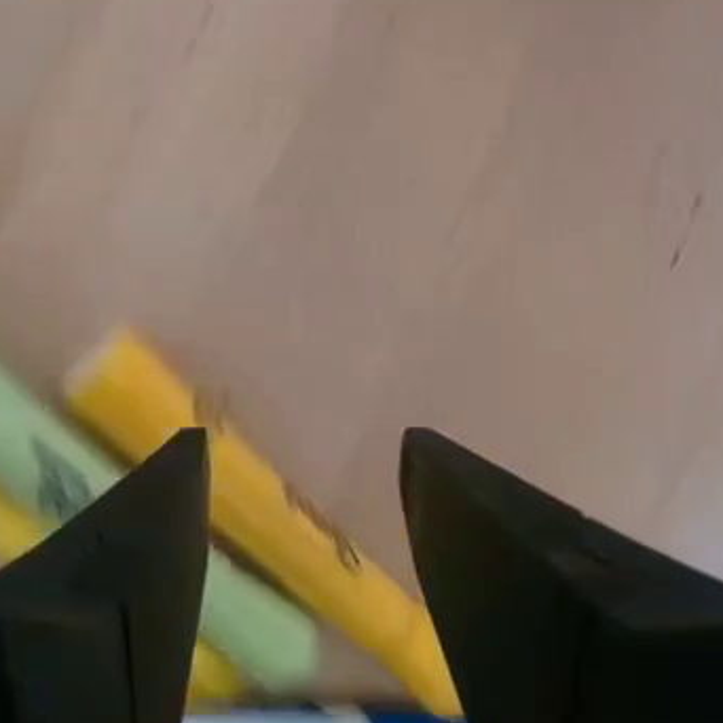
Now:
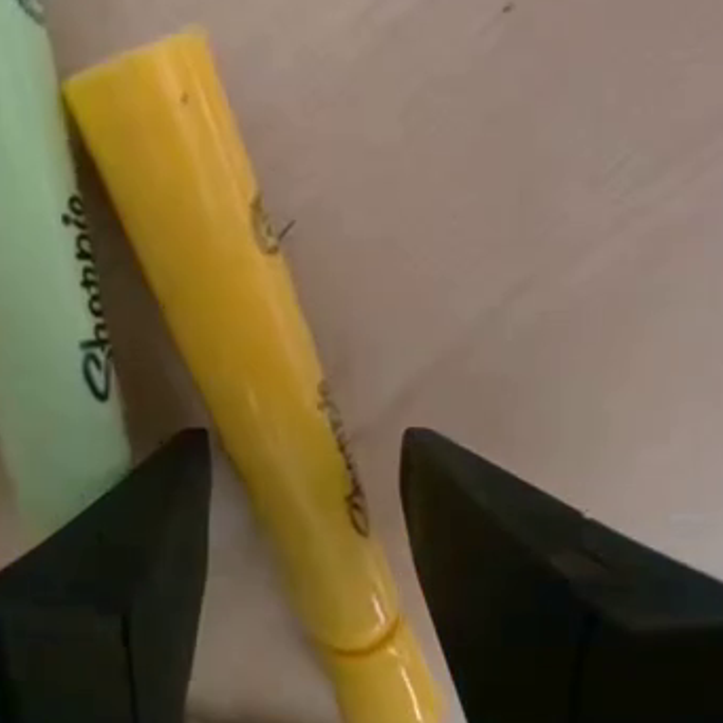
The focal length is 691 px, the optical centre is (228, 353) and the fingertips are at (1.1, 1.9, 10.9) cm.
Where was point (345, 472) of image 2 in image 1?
[327, 537]
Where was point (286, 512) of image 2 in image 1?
[292, 570]
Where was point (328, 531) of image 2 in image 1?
[329, 574]
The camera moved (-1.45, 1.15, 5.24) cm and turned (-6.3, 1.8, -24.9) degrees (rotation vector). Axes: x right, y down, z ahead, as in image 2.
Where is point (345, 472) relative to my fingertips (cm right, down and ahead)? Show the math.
In image 1: (327, 537)
Lens distortion: small
Without the rotation = (327, 537) rotated by (6.3, -1.8, 24.9) degrees = (235, 479)
Disparity in x = 235 − 345 = -110 px
Pixels from centre = 235 − 228 = 7 px
Depth = (focal length × move right − pixels from centre × move ahead) ÷ disparity = (691 × (-1.45) − 7 × 5.24) ÷ (-110) = (-1001.95 − 36.68) ÷ (-110) = -1038.63 ÷ (-110) = 9.4 cm
Right of the camera = (x − centre x) × depth ÷ focal length = (345 − 228) × 9.4 ÷ 691 = 1.6 cm
Down from the camera = (y − centre y) × depth ÷ focal length = (472 − 353) × 9.4 ÷ 691 = 1.6 cm
Offset = (right, down, depth) − fingertips = (1.6, 1.6, 9.4) − (1.1, 1.9, 10.9) = (0.5, -0.3, -1.5) cm
Between the fingers? yes
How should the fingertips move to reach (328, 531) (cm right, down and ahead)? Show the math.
In image 1: (329, 574)
Lens distortion: small
Without the rotation = (329, 574) rotated by (6.3, -1.8, 24.9) degrees = (222, 511)
Disparity in x = 222 − 328 = -106 px
Pixels from centre = 222 − 228 = -6 px
Depth = (focal length × move right − pixels from centre × move ahead) ÷ disparity = (691 × (-1.45) − (-6) × 5.24) ÷ (-106) = (-1001.95 − (-31.44)) ÷ (-106) = -970.51 ÷ (-106) = 9.2 cm
Right of the camera = (x − centre x) × depth ÷ focal length = (328 − 228) × 9.2 ÷ 691 = 1.3 cm
Down from the camera = (y − centre y) × depth ÷ focal length = (531 − 353) × 9.2 ÷ 691 = 2.4 cm
Offset = (right, down, depth) − fingertips = (1.3, 2.4, 9.2) − (1.1, 1.9, 10.9) = (0.2, 0.5, -1.7) cm
Between the fingers? yes
